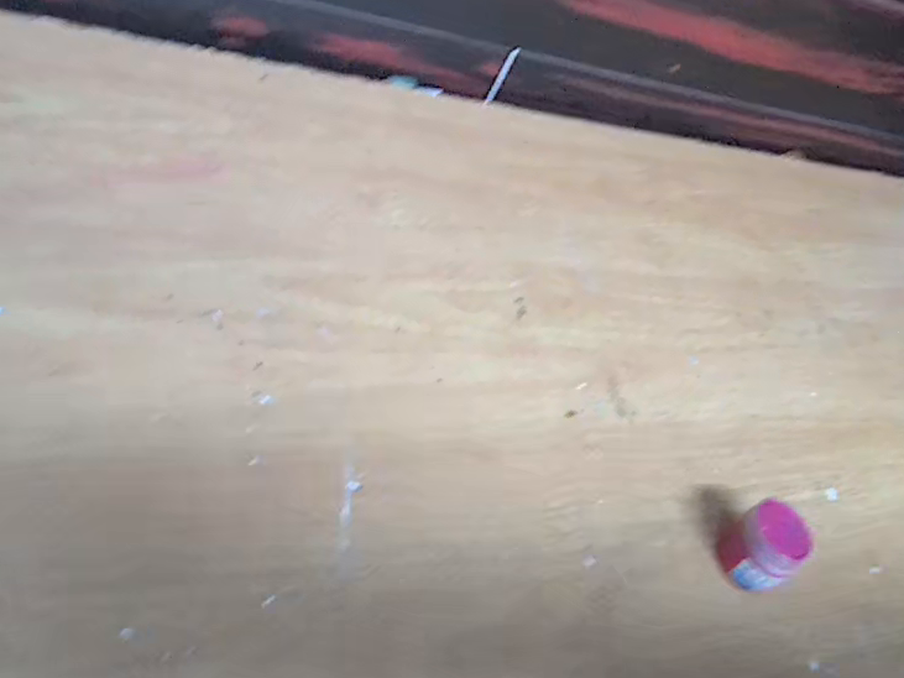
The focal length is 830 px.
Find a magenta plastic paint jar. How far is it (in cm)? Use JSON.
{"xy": [764, 547], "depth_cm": 39.2}
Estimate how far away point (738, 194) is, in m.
0.657
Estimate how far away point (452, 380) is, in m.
0.418
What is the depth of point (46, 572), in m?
0.289
